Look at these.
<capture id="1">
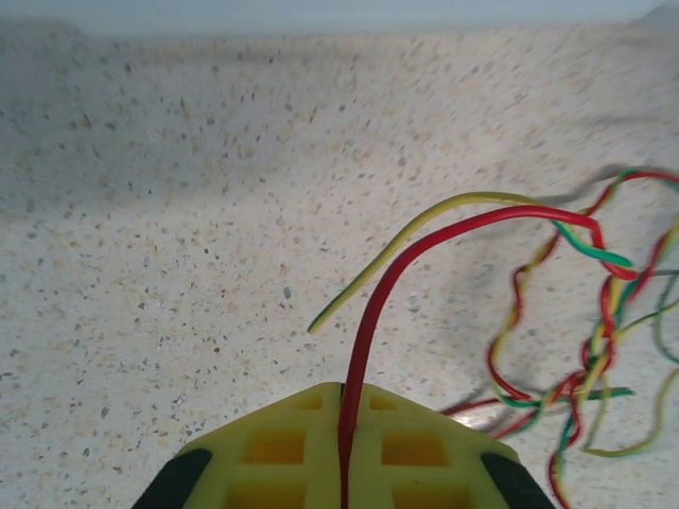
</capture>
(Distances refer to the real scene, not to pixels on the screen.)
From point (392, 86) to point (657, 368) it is 23.0 cm.
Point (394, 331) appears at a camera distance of 20.8 cm.
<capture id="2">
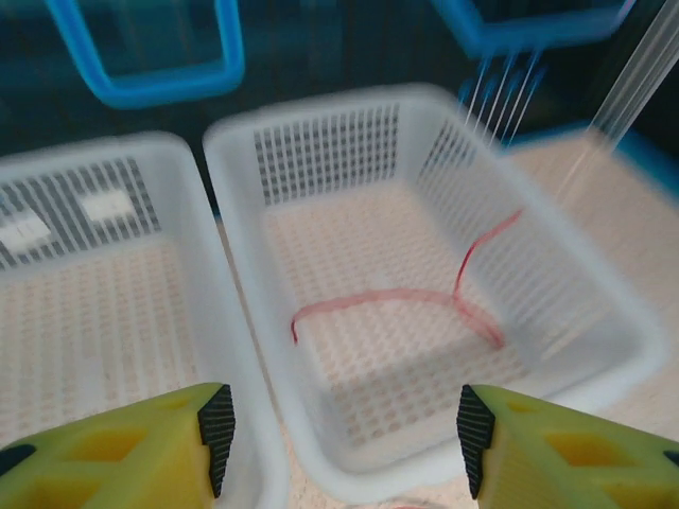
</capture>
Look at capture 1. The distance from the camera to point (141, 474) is 18.5 cm.
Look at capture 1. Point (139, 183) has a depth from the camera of 17.9 cm.
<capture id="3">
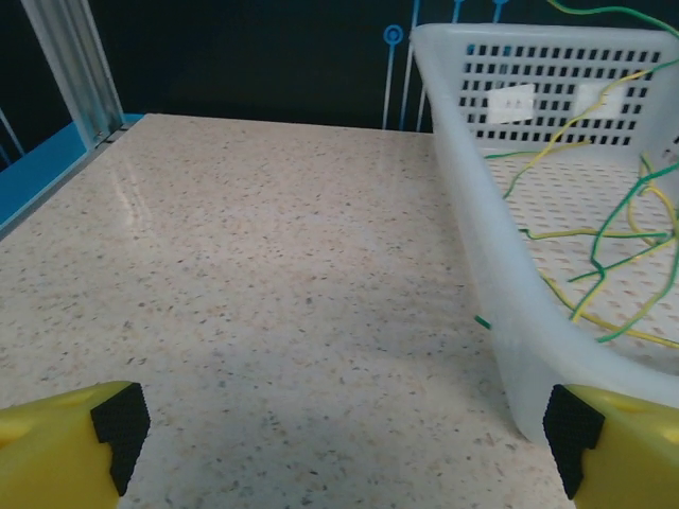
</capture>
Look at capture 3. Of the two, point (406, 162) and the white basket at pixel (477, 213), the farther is point (406, 162).
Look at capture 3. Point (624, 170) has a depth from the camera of 36.3 cm.
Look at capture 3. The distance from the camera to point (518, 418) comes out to 18.5 cm.
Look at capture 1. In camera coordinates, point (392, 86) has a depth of 20.1 cm.
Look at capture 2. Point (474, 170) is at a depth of 41.1 cm.
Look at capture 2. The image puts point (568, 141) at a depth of 58.9 cm.
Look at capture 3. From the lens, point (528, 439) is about 18.6 cm away.
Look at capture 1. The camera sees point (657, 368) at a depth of 24.8 cm.
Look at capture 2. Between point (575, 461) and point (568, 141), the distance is 62.4 cm.
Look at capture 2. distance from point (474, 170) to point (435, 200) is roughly 6.7 cm
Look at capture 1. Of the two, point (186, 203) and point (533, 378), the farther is point (533, 378).
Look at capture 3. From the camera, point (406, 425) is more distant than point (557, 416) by 10.3 cm.
